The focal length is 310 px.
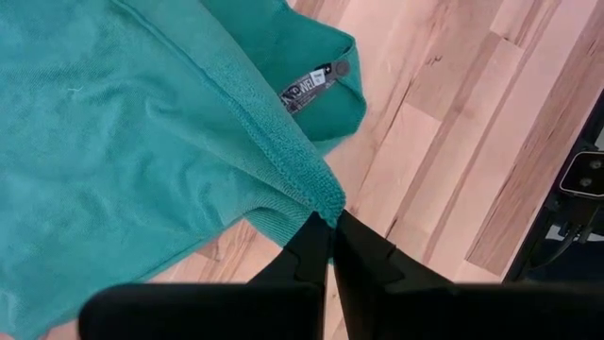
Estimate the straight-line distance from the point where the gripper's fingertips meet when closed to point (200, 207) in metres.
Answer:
0.177

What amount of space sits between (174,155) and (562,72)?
0.394 meters

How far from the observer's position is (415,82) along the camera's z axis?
300 mm

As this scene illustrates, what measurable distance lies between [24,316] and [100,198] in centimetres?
12.2

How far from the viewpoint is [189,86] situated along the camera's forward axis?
0.238 m

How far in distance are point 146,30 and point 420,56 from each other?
246 millimetres

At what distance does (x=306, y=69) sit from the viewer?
0.891ft

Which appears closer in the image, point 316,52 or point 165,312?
point 165,312

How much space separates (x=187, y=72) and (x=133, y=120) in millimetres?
64

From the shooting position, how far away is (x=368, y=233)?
0.277ft

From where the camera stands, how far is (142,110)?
0.250m

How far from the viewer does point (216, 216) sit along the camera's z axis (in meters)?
0.259

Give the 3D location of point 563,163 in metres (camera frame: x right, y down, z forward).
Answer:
(0.276, -0.010, 0.322)

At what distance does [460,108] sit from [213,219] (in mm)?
261

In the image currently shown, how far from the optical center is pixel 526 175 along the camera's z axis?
31.9 cm

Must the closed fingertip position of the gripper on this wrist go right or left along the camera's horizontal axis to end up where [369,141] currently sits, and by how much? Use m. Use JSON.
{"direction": "right", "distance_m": 0.053}

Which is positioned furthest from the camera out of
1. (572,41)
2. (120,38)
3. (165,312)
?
(572,41)

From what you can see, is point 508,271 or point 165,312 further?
point 508,271

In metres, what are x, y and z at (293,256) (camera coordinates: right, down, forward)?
(-0.002, 0.019, 0.070)

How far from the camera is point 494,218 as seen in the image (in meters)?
0.318

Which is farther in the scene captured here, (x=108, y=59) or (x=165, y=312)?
(x=108, y=59)

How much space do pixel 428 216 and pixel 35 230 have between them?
1.177 ft

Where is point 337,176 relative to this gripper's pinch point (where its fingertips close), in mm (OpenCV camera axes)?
(22, -16, 190)

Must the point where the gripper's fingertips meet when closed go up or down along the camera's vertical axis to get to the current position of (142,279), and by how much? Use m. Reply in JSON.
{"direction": "down", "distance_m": 0.076}

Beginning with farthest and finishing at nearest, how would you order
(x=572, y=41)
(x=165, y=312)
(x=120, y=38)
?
(x=572, y=41) → (x=120, y=38) → (x=165, y=312)

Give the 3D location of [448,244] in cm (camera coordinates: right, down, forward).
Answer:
(14.9, 7.4, 31.5)

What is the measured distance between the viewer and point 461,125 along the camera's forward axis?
0.308 m
